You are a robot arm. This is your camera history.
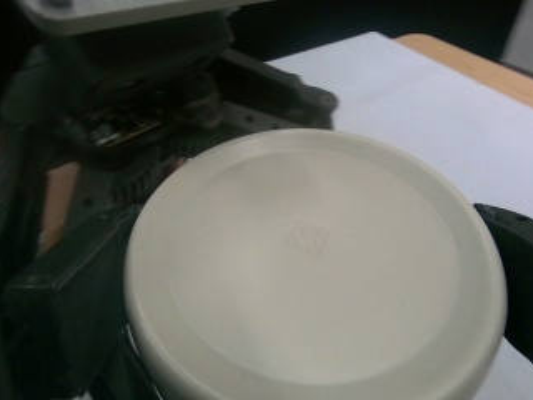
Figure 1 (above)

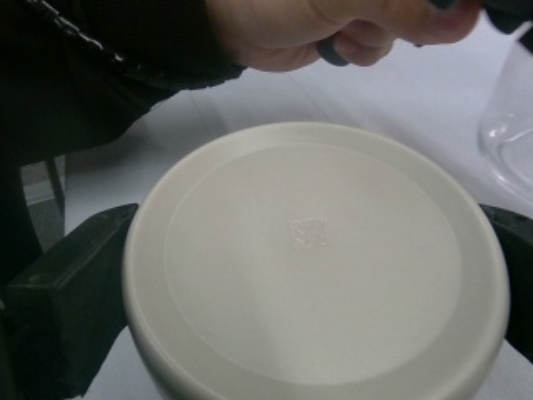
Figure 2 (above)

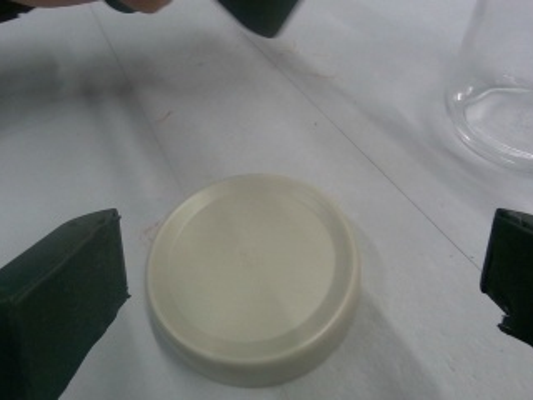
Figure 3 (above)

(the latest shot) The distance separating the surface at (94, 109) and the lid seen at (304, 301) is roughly 7 inches.
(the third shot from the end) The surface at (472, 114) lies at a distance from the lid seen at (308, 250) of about 16 inches.
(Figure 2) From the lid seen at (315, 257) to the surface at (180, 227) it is 1 inch.
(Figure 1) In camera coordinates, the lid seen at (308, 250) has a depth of 3 inches.
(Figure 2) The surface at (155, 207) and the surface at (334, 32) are 5 inches apart.
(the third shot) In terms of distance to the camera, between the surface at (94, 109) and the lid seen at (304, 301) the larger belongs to the surface at (94, 109).
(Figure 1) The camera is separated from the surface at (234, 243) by 3 inches.
